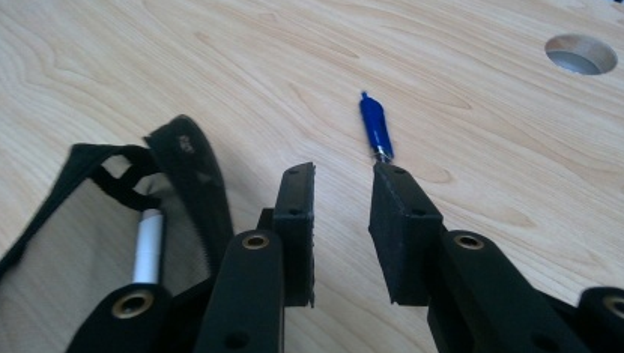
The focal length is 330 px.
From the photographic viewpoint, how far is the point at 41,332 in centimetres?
17.3

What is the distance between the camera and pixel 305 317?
0.554 ft

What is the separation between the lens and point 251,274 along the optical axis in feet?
0.199

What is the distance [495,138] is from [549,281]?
9.5 cm

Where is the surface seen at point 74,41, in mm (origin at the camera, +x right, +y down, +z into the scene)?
(-227, -130, 309)

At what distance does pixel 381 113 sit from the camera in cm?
22.7

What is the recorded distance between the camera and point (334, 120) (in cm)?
23.7

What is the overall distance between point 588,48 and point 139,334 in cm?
35.9

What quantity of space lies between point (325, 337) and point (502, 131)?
0.580ft

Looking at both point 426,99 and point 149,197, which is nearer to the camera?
point 149,197

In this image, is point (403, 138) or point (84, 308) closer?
point (84, 308)

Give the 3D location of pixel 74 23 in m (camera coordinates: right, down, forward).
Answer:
(-0.239, -0.154, 0.325)

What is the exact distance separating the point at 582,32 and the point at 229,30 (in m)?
0.303

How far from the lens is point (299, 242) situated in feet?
0.250

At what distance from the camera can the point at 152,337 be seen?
0.051 meters

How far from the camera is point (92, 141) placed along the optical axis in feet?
0.791
